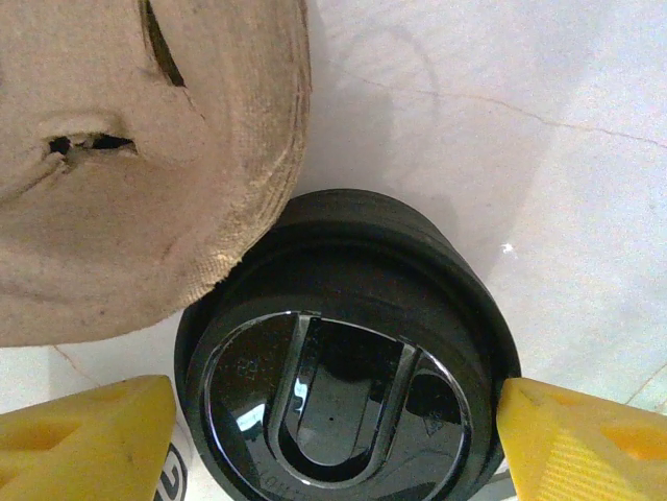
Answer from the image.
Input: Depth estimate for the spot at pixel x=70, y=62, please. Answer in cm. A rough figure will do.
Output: Maybe 9 cm.
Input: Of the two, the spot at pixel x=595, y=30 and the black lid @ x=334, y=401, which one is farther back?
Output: I'd go with the spot at pixel x=595, y=30.
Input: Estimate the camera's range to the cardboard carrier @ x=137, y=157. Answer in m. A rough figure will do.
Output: That's 0.09 m.
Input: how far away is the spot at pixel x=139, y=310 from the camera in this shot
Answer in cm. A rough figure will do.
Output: That's 6 cm.
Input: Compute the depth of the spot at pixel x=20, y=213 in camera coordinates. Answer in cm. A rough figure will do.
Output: About 7 cm.
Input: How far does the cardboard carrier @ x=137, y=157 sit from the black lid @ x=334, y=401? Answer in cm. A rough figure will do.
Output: roughly 7 cm
